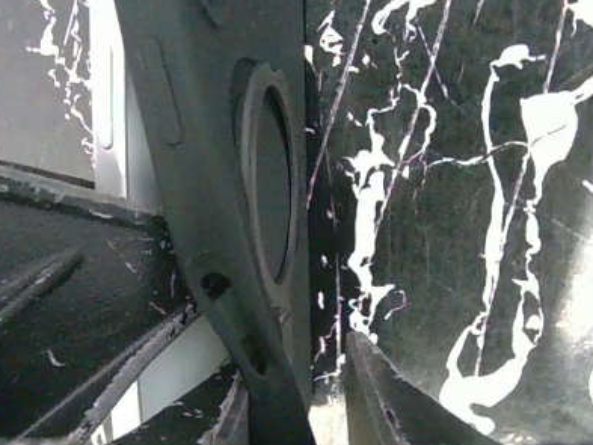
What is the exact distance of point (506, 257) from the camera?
157 millimetres

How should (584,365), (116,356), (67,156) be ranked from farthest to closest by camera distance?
(67,156), (584,365), (116,356)

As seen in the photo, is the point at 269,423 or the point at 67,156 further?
the point at 67,156

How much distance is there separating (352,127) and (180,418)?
0.101 metres

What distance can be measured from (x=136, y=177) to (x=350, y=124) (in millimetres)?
74

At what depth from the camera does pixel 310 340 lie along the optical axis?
6.80 inches

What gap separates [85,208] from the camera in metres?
0.091

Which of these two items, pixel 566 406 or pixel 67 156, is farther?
pixel 67 156

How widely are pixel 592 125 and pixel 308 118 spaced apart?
74 millimetres

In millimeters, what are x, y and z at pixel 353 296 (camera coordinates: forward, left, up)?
(172, -17, -22)

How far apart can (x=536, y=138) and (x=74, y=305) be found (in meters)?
0.118

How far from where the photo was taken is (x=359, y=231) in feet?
0.555

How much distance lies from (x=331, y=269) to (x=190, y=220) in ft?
0.258

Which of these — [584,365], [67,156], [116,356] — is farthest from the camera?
[67,156]

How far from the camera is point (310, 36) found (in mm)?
168

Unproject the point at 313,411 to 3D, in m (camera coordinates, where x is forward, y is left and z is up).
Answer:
(0.181, -0.005, -0.059)

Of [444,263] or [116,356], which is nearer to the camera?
[116,356]

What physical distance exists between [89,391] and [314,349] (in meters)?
0.094

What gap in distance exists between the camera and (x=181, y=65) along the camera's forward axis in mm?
98

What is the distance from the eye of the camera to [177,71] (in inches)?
3.85

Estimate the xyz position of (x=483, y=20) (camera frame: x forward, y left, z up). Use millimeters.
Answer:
(152, -48, 51)

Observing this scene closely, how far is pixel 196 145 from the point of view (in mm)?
99

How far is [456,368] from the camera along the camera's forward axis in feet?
0.539
